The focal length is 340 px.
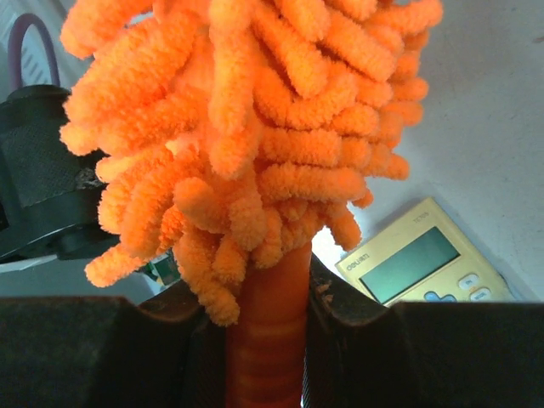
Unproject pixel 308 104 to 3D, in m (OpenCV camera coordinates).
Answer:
(0.008, -0.021, 0.068)

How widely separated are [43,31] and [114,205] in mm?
290

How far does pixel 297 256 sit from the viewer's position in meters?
0.083

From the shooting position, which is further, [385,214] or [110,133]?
[385,214]

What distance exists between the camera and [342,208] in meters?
0.086

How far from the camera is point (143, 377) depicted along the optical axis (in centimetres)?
4.1

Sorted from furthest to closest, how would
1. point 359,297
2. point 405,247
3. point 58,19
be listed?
point 58,19, point 405,247, point 359,297

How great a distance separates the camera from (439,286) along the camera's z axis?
0.208m

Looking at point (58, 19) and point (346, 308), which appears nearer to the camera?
point (346, 308)

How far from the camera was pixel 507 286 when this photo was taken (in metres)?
0.196

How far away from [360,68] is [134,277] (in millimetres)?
311

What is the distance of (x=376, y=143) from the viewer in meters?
0.085

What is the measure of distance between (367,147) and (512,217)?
0.583 feet

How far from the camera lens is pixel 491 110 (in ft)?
0.662

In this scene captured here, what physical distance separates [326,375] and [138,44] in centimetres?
7.2

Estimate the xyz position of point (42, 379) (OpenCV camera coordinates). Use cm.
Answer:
(-2.1, 1.6, 3.1)

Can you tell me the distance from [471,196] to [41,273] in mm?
389

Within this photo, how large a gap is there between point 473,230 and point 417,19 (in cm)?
17.4

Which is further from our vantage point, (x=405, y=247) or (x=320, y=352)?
(x=405, y=247)

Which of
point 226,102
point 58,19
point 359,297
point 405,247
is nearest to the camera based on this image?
point 226,102

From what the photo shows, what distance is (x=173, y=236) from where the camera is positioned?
7.2 centimetres

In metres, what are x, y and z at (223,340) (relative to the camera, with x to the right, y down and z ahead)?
(-0.012, 0.034, 0.086)

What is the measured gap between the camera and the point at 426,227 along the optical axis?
8.27 inches
